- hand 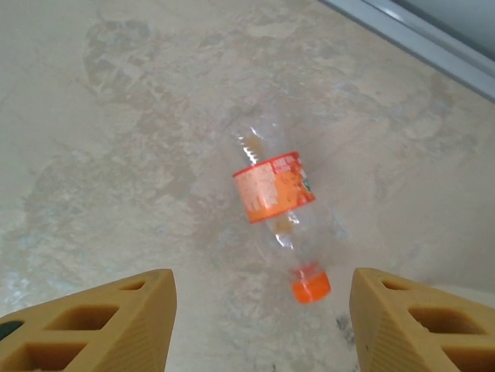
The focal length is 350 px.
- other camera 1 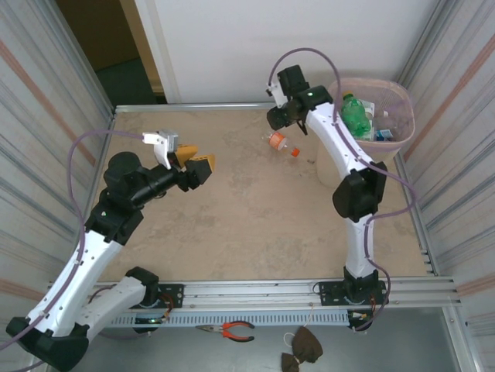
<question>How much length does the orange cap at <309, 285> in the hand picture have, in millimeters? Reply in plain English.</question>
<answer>Around 29 millimeters, longest side.</answer>
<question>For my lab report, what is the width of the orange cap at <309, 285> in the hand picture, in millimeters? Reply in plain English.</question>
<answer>About 17 millimeters across.</answer>
